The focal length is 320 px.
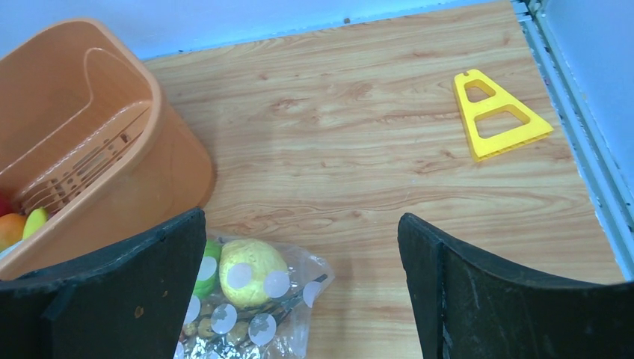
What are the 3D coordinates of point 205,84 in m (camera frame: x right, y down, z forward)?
(-0.185, -0.159, 0.545)

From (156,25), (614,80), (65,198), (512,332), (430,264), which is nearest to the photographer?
(512,332)

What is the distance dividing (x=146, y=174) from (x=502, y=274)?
32.3 centimetres

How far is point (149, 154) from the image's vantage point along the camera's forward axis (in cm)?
30.5

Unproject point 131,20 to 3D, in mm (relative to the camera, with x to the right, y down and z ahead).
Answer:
(-319, -274, 554)

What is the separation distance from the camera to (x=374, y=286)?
0.36 metres

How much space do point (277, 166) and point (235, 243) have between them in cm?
13.4

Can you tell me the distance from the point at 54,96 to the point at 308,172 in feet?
1.24

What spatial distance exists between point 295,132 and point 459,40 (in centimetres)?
28.6

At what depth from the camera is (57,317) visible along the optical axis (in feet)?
0.21

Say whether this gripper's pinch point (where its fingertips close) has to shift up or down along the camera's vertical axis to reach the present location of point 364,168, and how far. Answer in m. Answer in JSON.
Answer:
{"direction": "up", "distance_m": 0.030}

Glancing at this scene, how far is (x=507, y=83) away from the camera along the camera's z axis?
0.44m

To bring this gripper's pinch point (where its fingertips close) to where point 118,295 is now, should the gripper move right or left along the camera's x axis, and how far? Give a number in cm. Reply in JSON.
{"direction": "left", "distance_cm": 4.5}

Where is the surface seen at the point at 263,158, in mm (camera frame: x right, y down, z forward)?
(-72, -27, 459)

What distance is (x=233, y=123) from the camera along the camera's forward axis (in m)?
0.50

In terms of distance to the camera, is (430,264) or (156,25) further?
(156,25)

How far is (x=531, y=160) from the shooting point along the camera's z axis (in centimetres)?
38.6

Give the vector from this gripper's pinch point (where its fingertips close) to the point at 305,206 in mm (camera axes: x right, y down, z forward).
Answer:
(-5, 19, 267)

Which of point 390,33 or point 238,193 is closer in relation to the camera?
point 238,193

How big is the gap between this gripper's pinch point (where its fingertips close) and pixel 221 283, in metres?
0.21

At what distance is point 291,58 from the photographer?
1.746 feet

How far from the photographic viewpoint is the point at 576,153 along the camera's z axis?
38.7 cm

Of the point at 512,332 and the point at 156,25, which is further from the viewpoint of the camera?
the point at 156,25

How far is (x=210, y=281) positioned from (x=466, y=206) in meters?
0.30

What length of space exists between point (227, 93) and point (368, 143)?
25.0 cm

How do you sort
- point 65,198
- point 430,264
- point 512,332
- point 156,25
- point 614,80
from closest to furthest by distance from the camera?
point 512,332, point 430,264, point 614,80, point 65,198, point 156,25

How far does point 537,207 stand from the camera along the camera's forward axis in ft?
1.19
